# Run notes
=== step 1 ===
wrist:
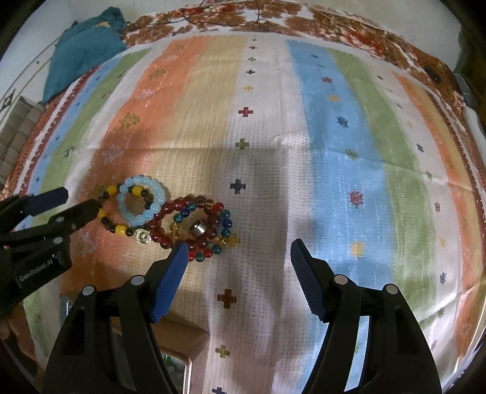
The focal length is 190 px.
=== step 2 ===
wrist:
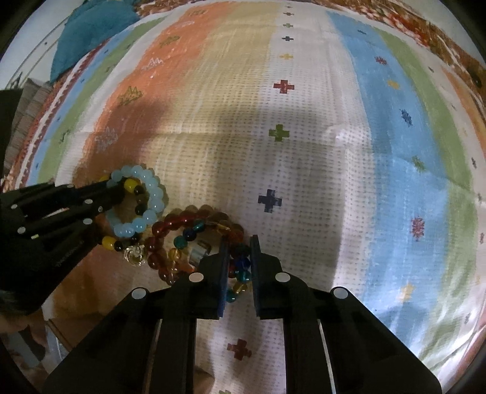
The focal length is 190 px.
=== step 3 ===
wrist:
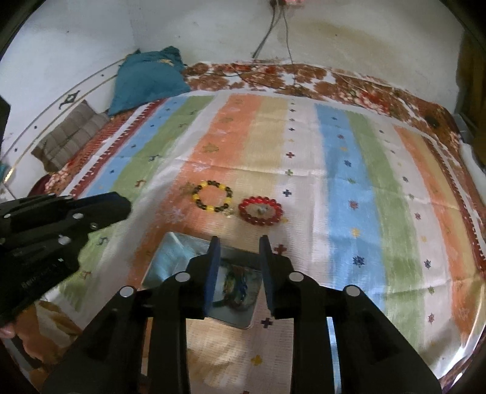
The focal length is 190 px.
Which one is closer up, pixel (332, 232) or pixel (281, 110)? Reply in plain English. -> Between pixel (332, 232) and pixel (281, 110), the one closer to the camera is pixel (332, 232).
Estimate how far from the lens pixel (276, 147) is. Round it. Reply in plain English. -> Judging by eye, pixel (276, 147) is 43 cm from the camera.
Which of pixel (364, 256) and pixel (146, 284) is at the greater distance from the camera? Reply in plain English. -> Of pixel (364, 256) and pixel (146, 284), the more distant from the viewpoint is pixel (364, 256).
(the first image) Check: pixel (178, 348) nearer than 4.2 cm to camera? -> No
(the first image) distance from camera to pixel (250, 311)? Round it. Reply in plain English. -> The distance between the lens and pixel (250, 311) is 15 cm.
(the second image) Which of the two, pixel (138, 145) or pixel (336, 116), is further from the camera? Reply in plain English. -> Of pixel (138, 145) and pixel (336, 116), the one with the larger depth is pixel (138, 145).
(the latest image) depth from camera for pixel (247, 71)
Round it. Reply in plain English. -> From the lens, pixel (247, 71) is about 77 cm away.
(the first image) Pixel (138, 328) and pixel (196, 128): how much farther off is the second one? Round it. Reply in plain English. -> Seen from the camera, pixel (196, 128) lies further off than pixel (138, 328) by about 19 cm.
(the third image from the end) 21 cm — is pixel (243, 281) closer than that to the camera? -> Yes
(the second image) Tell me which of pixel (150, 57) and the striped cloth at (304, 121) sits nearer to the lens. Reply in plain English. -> Of pixel (150, 57) and the striped cloth at (304, 121), the camera is closer to the striped cloth at (304, 121).
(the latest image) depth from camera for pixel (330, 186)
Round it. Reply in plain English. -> The camera is separated from pixel (330, 186) by 35 cm.
